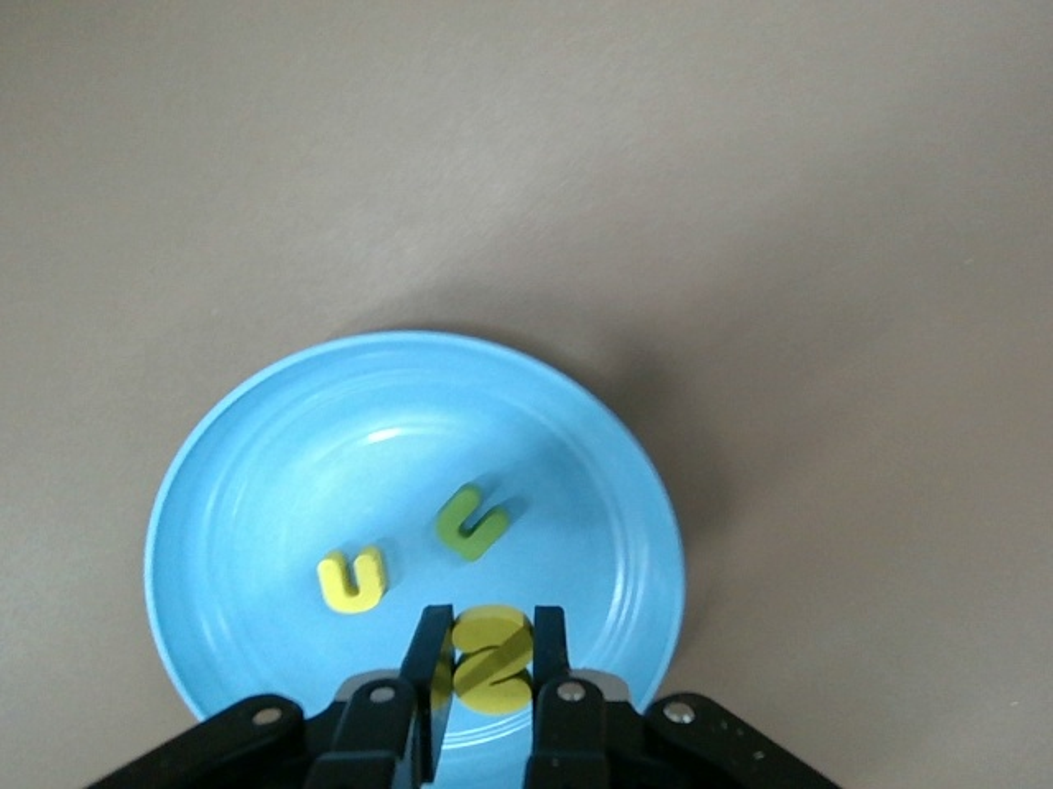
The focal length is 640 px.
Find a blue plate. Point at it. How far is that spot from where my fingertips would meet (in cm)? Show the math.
Where the fingertips would meet: pixel (491, 642), depth: about 16.4 cm
Blue plate: pixel (341, 447), depth: about 23.6 cm
Forward = object depth - fingertip depth = 23.6 - 16.4 = 7.2 cm
Right of the fingertips: about -6.0 cm
Down from the fingertips: about -4.5 cm
Straight-line distance = sqrt(forward^2 + right^2 + down^2) = sqrt(7.2^2 + (-6.0)^2 + (-4.5)^2) = 10.4 cm
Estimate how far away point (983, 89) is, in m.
0.227
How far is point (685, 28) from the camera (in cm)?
21.9
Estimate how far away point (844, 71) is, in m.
0.224
